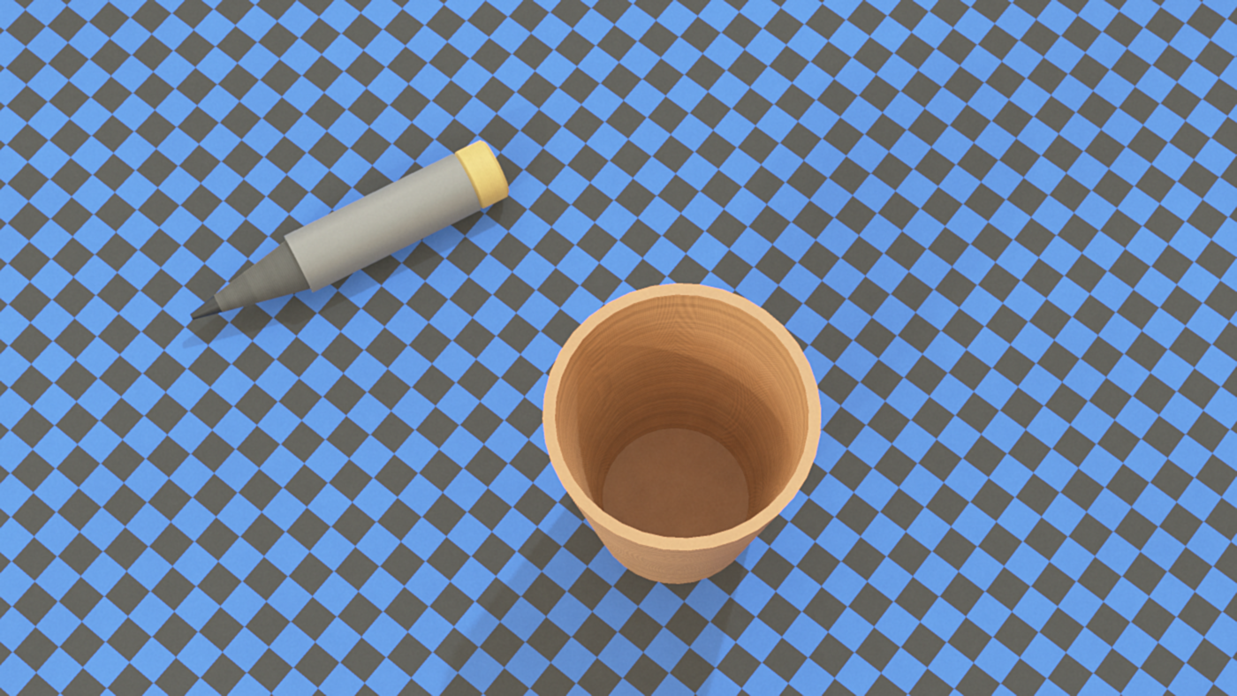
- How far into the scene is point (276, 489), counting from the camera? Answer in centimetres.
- 57.7 cm.
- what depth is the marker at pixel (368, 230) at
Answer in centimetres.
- 58.3 cm.
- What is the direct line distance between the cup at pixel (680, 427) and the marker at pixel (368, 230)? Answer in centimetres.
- 10.8 cm.
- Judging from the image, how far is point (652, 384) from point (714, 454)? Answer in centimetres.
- 3.9 cm.
